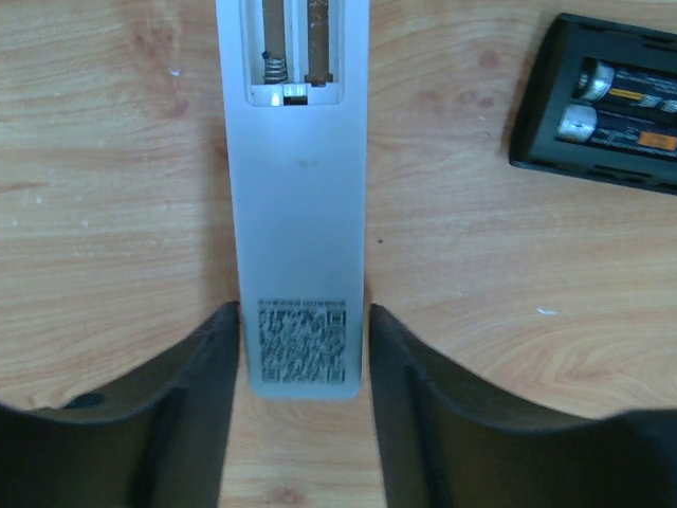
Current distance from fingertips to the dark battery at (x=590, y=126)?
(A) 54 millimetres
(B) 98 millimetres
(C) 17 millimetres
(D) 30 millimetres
B
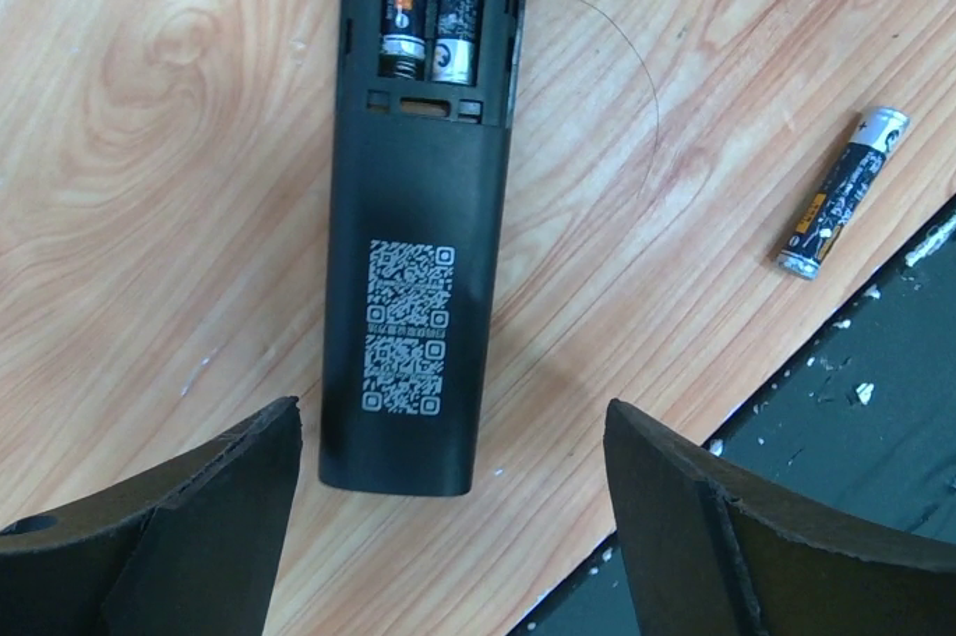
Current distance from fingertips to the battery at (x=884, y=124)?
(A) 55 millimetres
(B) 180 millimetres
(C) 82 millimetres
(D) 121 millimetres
D
